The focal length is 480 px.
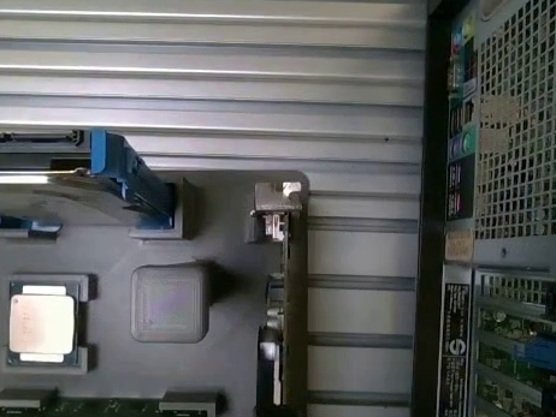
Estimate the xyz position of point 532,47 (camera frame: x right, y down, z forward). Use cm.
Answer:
(11.8, -7.4, 23.3)

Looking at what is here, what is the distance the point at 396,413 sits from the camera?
0.319 metres

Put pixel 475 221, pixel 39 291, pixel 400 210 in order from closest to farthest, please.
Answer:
pixel 475 221 → pixel 39 291 → pixel 400 210

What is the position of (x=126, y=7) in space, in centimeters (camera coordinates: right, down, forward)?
(-10.8, -14.3, 33.8)

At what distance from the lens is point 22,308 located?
290 mm

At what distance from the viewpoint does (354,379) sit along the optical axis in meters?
0.320

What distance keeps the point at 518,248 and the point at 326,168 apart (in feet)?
0.457

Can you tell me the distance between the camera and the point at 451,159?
313 millimetres

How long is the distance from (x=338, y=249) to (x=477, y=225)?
91 mm

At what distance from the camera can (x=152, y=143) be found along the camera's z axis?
330mm

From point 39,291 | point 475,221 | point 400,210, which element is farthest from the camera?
point 400,210

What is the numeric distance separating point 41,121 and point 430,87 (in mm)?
267

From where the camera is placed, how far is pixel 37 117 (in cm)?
32.7

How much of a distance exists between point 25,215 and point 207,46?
0.555ft

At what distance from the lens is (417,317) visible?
12.16 inches

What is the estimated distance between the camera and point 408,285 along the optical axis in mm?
329

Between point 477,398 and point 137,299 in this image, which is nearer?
point 137,299

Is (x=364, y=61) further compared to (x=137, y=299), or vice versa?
(x=364, y=61)

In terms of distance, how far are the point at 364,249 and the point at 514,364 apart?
0.388 feet

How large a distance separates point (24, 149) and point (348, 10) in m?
0.255

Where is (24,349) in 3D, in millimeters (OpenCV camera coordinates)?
(-163, 90, 287)

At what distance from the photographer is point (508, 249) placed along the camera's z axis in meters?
0.238

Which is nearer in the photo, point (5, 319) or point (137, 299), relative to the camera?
point (137, 299)
